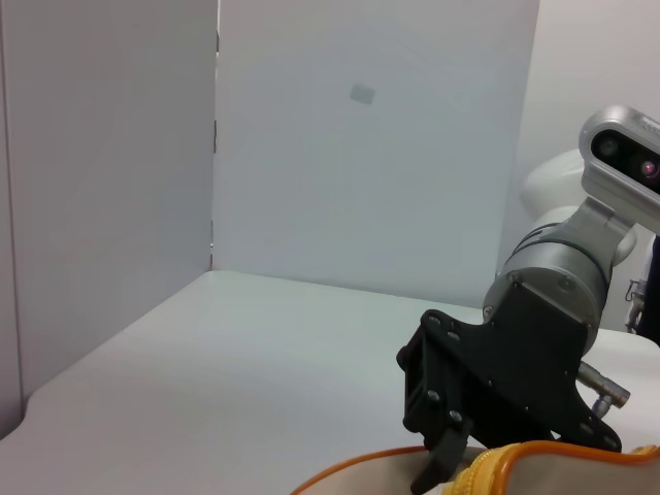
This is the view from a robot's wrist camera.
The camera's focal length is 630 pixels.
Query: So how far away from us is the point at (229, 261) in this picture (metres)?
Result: Approx. 0.891 metres.
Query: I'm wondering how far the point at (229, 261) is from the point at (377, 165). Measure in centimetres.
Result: Approx. 25.1 centimetres.
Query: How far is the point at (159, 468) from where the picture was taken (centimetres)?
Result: Approx. 45.6 centimetres.
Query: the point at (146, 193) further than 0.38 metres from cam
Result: Yes.
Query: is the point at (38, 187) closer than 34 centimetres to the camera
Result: No.
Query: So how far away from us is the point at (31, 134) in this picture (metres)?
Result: Approx. 0.499 metres.
